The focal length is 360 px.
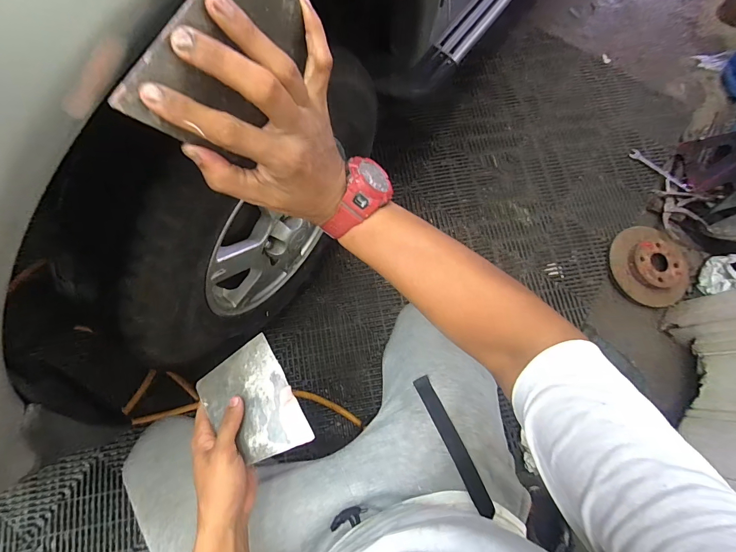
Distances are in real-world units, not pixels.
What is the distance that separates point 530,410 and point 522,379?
0.025 metres

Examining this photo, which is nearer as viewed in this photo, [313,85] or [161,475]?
[313,85]

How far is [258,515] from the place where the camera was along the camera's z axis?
1.608ft

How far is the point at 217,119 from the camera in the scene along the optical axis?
22.6cm

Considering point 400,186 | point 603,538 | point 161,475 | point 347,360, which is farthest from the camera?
point 400,186

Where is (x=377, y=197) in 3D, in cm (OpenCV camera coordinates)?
(0.8, -7.2, 32.9)

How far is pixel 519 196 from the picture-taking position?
41.40 inches

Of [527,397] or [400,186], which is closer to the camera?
[527,397]

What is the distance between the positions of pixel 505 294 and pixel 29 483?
1.096 m

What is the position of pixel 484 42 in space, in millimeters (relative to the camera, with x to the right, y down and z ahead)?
(396, -796, 1218)

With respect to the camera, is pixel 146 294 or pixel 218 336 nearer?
pixel 146 294

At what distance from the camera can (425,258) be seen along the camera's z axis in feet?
1.102

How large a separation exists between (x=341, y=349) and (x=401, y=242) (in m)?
0.632

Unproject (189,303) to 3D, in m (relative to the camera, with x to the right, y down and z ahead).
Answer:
(-0.245, 0.038, 0.490)

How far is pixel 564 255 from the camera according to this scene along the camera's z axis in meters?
1.003

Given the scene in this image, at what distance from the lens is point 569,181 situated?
3.517ft

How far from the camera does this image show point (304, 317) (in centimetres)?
93.2

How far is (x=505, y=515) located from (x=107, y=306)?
608mm

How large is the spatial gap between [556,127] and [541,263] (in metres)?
0.446

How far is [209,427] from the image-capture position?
0.422m

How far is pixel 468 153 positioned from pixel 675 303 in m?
0.699

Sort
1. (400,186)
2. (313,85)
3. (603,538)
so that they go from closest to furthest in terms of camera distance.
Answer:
(603,538)
(313,85)
(400,186)

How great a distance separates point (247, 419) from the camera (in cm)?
43.6
